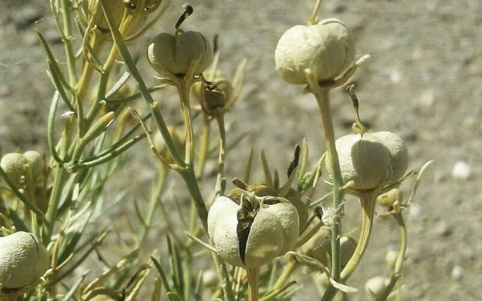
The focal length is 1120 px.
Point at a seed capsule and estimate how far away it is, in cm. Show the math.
Position in the image: (252, 230)
Endpoints: (208, 229), (298, 230)
Span in the image = √((298 - 208)² + (230 - 229)²) = 90 px
True span ≈ 1.0 cm
Depth = focal length · true span / span in the image = 1120 · 1.0 / 90 = 12.4 cm
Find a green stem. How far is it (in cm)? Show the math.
Position in the image: (334, 174)
Endpoints: (325, 89), (338, 280)
Span in the image = √((338 - 325)² + (280 - 89)²) = 191 px
True span ≈ 2.2 cm
Depth = focal length · true span / span in the image = 1120 · 2.2 / 191 = 12.9 cm
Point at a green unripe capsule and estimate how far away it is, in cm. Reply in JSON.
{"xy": [179, 53], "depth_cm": 14.6}
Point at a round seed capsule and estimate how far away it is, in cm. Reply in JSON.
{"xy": [314, 51], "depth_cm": 12.8}
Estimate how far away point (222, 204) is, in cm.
13.0
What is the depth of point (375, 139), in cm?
13.5
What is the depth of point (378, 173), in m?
0.134
